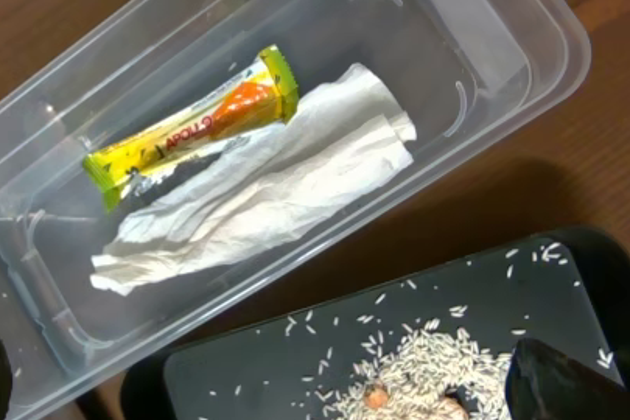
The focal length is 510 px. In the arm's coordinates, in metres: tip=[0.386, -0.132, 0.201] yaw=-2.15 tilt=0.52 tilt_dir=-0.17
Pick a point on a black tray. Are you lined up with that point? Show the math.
Black tray: pixel (576, 301)
Where the gripper would land: (331, 270)
Offset right in the image ≈ 0.130 m
Offset up in the image ≈ -0.012 m
Image right, in the arm's axes = (cos(yaw), sin(yaw)) = (cos(-2.15), sin(-2.15)) = (-0.547, -0.837)
Image up, in the arm's axes = (-sin(yaw), cos(yaw)) = (0.837, -0.547)
Move = offset right × image right + offset up × image up = 0.130 × (-0.547, -0.837) + (-0.012) × (0.837, -0.547) = (-0.081, -0.102) m
Goal = tip + move = (0.386, -0.132) + (-0.081, -0.102) = (0.305, -0.234) m
Distance to move = √((-0.081)² + (-0.102)²) = 0.130 m
Lined up (within 0.02 m)? 0.130 ≥ 0.02, so no
